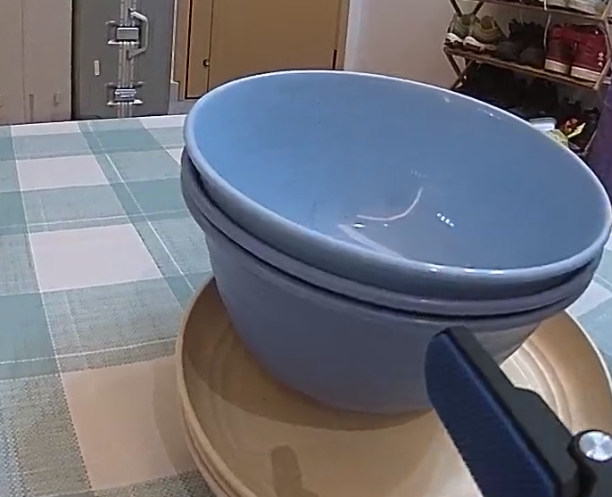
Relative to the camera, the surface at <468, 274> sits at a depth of 153 mm.
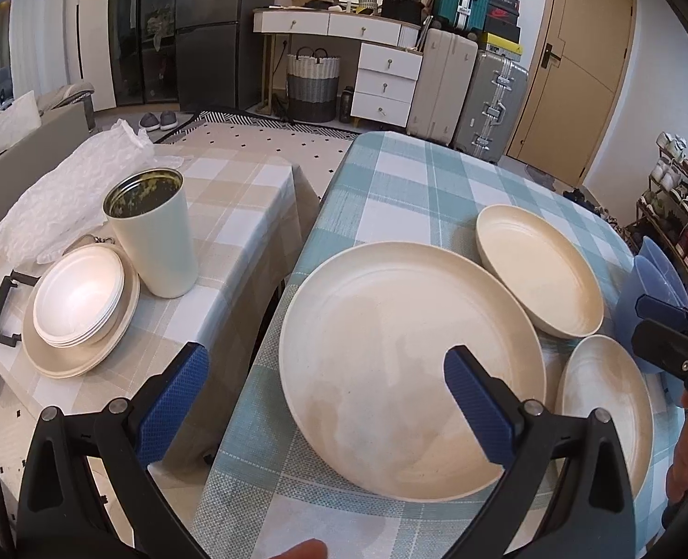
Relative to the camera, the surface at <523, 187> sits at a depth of 504 mm.
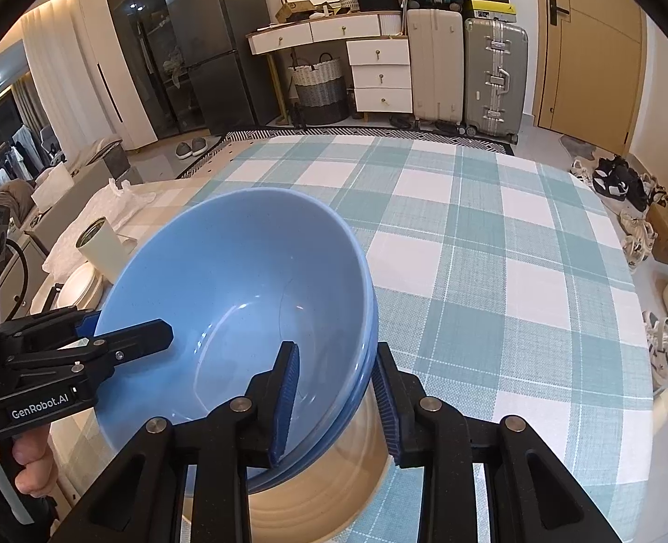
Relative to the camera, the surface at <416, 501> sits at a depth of 149 mm.
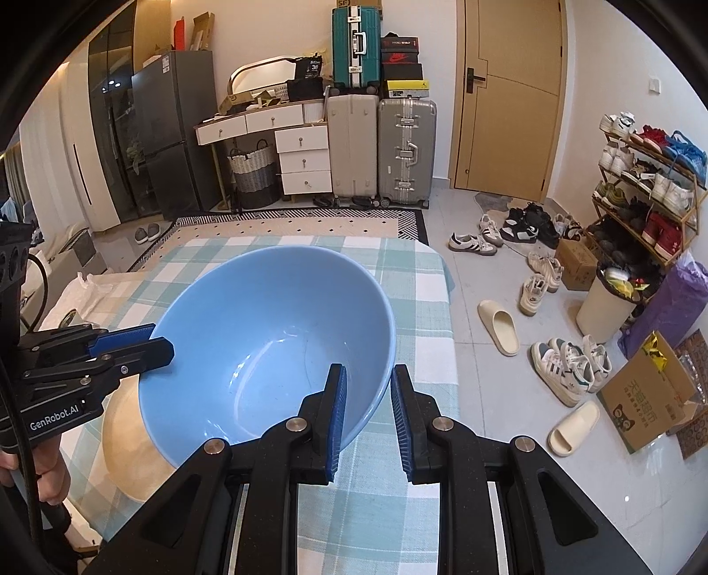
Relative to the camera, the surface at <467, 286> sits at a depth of 1203 mm.
